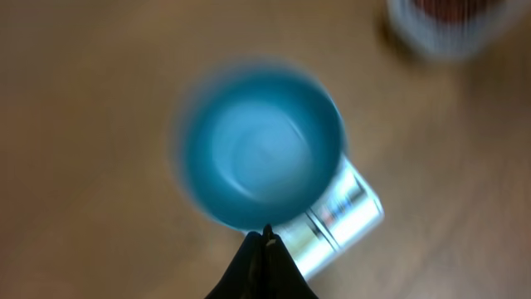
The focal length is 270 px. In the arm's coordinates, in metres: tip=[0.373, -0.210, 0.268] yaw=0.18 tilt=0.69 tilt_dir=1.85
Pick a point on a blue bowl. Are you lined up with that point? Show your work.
Blue bowl: at (260, 141)
Spot straight below the gripper: (279, 224)
Gap right in the picture ≈ -0.025 m
Gap up in the picture ≈ 0.099 m
Picture right, in the arm's axes = (cos(yaw), sin(yaw)) = (cos(0.18), sin(0.18)) = (0.984, 0.179)
Picture up, in the arm's axes = (-sin(yaw), cos(yaw)) = (-0.179, 0.984)
Move = gap right × picture right + gap up × picture up = -0.025 × (0.984, 0.179) + 0.099 × (-0.179, 0.984) = (-0.042, 0.093) m
New position = tip + move = (0.373, -0.210) + (-0.042, 0.093) = (0.331, -0.117) m
Distance to move = √((-0.042)² + 0.093²) = 0.102 m
Lined up (within 0.02 m)? 0.102 ≥ 0.02, so no
